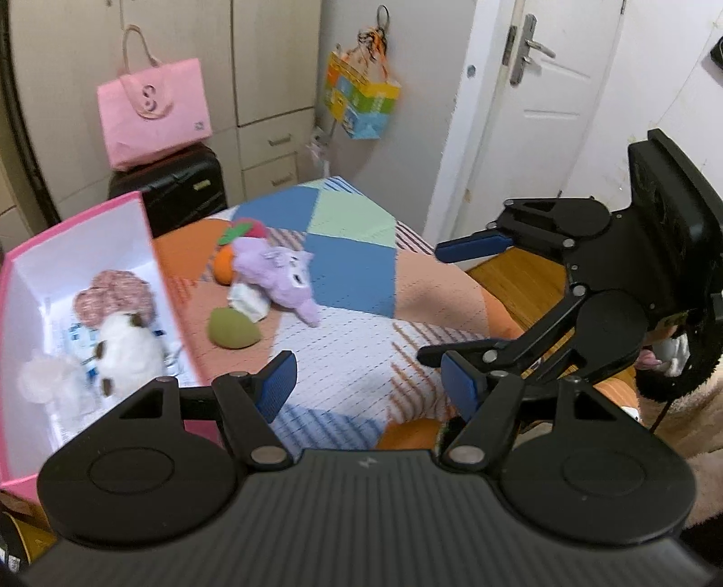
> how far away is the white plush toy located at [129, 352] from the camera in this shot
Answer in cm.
23.2 centimetres
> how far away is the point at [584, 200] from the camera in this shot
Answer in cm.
19.7 centimetres
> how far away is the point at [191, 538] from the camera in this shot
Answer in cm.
3.3 centimetres
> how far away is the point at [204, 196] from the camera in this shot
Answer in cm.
89.2 centimetres
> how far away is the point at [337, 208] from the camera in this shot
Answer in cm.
51.5 centimetres
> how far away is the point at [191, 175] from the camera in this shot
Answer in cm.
82.7 centimetres
